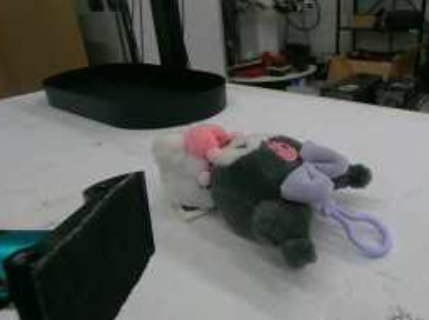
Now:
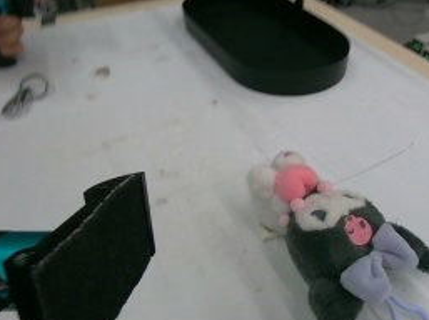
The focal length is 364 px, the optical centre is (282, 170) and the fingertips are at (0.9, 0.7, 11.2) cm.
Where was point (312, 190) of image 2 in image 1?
[226, 143]
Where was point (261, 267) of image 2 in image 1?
[191, 243]
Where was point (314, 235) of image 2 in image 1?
[241, 162]
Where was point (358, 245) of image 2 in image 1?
[288, 160]
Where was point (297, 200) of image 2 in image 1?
[213, 150]
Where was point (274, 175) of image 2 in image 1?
[182, 137]
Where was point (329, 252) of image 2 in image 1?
[262, 171]
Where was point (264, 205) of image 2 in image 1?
[178, 174]
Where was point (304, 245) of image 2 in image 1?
[233, 179]
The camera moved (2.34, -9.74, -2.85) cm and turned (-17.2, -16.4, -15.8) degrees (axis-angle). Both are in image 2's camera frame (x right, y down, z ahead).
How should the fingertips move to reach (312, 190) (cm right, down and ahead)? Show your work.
Same point in image 1: (226, 143)
Lens distortion: small
With the camera's turn undone = (226, 143) rotated by (17.2, 16.4, 15.8) degrees = (356, 27)
Shift in y = 27 - 190 = -163 px
Pixels from centre = 27 - 170 = -143 px
Depth = (focal length * move down - pixels from centre * move ahead) / shift = (364 * (-9.74) - (-143) * (-2.85)) / (-163) = (-3545.36 - 407.55) / (-163) = -3952.91 / (-163) = 24.3 cm
Right of the camera = (x - centre x) * depth / focal length = (312 - 282) * 24.3 / 364 = 2.0 cm
Down from the camera = (y - centre y) * depth / focal length = (190 - 170) * 24.3 / 364 = 1.3 cm
Offset = (right, down, depth) - fingertips = (2.0, 1.3, 24.3) - (0.9, 0.7, 11.2) = (1.1, 0.6, 13.1) cm
Is that point where the fingertips would close? no
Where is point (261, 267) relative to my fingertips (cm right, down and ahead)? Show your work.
Same point in image 1: (191, 243)
Lens distortion: small
With the camera's turn undone = (191, 243) rotated by (17.2, 16.4, 15.8) degrees = (296, 120)
Shift in y = 120 - 267 = -147 px
Pixels from centre = 120 - 170 = -50 px
Depth = (focal length * move down - pixels from centre * move ahead) / shift = (364 * (-9.74) - (-50) * (-2.85)) / (-147) = (-3545.36 - 142.5) / (-147) = -3687.86 / (-147) = 25.1 cm
Right of the camera = (x - centre x) * depth / focal length = (261 - 282) * 25.1 / 364 = -1.4 cm
Down from the camera = (y - centre y) * depth / focal length = (267 - 170) * 25.1 / 364 = 6.7 cm
Offset = (right, down, depth) - fingertips = (-1.4, 6.7, 25.1) - (0.9, 0.7, 11.2) = (-2.3, 6.0, 13.9) cm
Is that point where the fingertips would close? no
